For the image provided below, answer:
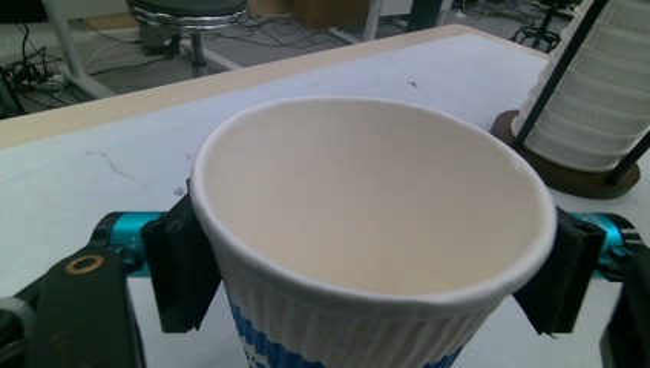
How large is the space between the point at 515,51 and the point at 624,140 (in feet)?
1.056

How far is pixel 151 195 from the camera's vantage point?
188 millimetres

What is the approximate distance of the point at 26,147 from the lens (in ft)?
0.674

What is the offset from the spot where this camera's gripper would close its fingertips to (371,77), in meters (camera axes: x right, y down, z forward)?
(0.039, -0.118, 0.231)

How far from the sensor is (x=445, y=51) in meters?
0.442

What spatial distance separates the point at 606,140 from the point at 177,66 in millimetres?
1888

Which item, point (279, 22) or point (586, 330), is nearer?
point (586, 330)

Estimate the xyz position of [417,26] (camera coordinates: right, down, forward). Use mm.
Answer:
(357, -606, 1279)

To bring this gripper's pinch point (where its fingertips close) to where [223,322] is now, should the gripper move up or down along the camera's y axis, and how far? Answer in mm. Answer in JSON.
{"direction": "down", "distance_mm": 51}

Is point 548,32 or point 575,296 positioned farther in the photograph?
point 548,32

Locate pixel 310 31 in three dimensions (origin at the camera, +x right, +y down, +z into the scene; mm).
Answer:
(-106, -1093, 2383)

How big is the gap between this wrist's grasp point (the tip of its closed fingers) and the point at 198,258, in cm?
5.3

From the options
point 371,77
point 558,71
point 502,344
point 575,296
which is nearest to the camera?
point 575,296

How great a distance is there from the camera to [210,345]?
0.133m

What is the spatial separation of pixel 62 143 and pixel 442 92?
322 millimetres

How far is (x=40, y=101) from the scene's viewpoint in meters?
1.314

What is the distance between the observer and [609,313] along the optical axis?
165 millimetres

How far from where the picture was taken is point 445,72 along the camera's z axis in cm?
38.1

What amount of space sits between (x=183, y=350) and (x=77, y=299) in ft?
0.297

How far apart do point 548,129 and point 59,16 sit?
1618 mm

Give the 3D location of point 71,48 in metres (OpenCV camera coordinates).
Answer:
(-1.002, -0.535, 1.302)

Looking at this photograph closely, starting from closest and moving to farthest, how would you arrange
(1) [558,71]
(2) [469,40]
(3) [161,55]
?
1. (1) [558,71]
2. (2) [469,40]
3. (3) [161,55]

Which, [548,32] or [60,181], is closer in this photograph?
[60,181]

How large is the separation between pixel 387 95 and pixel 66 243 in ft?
0.877

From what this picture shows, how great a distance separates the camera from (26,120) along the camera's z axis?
0.245 m

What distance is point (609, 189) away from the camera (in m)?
0.229

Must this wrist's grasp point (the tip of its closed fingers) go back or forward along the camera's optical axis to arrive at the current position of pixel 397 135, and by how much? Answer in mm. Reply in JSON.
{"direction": "back", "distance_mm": 18}
